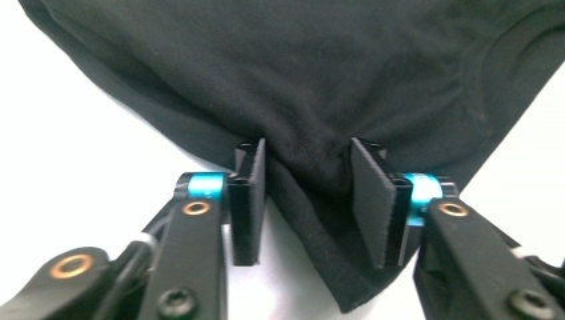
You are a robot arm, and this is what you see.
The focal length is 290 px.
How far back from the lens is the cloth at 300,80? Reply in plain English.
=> Looking through the camera, the cloth at 300,80 is about 0.132 meters away.
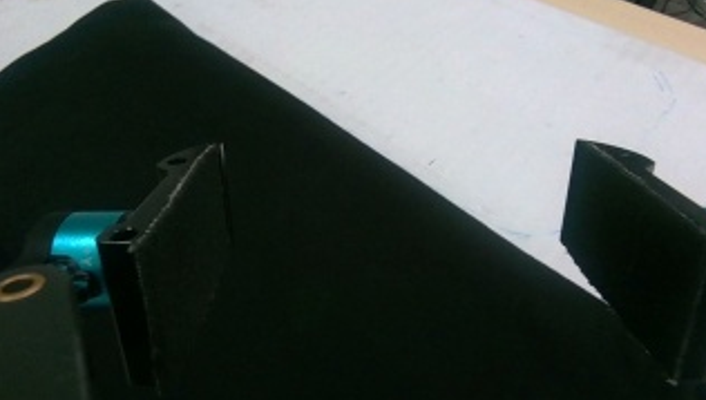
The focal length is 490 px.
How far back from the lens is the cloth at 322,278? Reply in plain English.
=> Looking through the camera, the cloth at 322,278 is about 0.207 meters away.
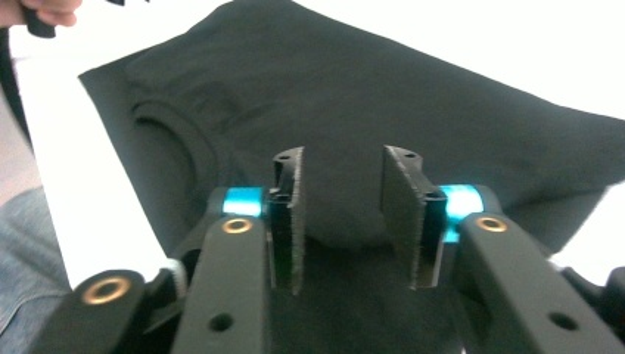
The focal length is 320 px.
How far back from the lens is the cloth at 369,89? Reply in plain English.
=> Looking through the camera, the cloth at 369,89 is about 0.253 meters away.
